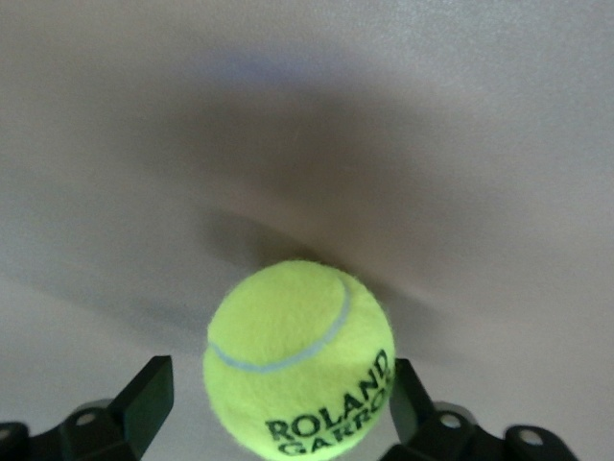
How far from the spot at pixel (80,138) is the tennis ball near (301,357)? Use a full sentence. Between the tennis ball near (301,357) and the spot at pixel (80,138), the distance is 116mm.
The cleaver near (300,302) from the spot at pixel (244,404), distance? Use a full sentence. The camera can't see the cleaver from here.
